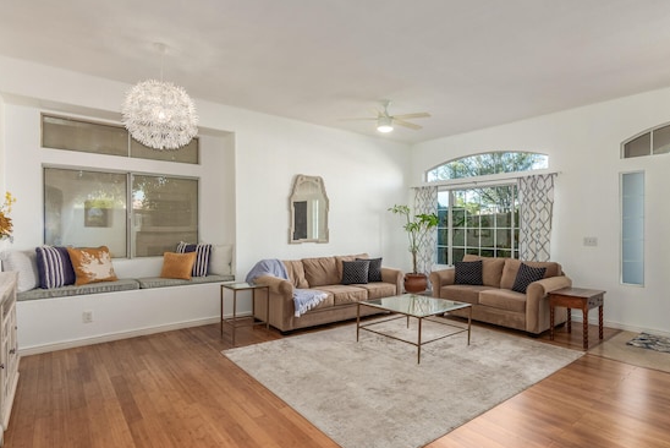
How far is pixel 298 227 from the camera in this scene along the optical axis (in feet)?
20.0

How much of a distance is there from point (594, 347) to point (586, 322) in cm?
32

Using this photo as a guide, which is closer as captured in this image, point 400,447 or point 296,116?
point 400,447

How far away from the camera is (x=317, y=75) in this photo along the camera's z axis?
4188mm

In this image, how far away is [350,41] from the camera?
3404mm

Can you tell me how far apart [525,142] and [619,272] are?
2237 millimetres

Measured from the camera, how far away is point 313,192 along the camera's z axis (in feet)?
20.5

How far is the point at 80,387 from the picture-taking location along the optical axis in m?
3.19

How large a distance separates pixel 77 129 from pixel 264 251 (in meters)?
2.77

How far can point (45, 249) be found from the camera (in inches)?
169

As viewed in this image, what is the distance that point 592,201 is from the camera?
5.08 m

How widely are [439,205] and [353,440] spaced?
546 cm

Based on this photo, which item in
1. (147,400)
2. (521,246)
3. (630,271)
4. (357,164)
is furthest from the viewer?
(357,164)

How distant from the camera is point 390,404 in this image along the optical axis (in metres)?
2.83

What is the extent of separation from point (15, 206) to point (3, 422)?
2.83 m

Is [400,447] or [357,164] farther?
[357,164]

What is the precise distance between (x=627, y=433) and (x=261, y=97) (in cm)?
483

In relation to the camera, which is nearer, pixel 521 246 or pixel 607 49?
pixel 607 49

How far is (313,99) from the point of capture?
500cm

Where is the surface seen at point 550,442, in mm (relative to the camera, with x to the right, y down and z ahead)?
(1336, 1349, 2309)

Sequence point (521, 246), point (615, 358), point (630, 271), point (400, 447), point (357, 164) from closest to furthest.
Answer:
1. point (400, 447)
2. point (615, 358)
3. point (630, 271)
4. point (521, 246)
5. point (357, 164)

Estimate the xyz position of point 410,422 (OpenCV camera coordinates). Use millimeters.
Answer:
(513, 1348, 2564)

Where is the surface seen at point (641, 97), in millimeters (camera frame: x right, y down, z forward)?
(3779, -1559, 4631)
